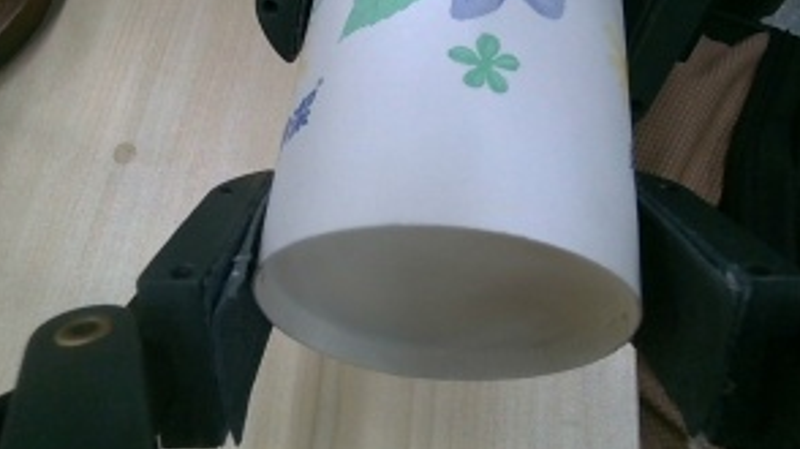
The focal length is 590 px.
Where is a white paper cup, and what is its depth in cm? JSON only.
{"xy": [447, 270], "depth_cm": 6.4}
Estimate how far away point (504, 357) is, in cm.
8.4
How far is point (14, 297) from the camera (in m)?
0.147
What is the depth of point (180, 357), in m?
0.066
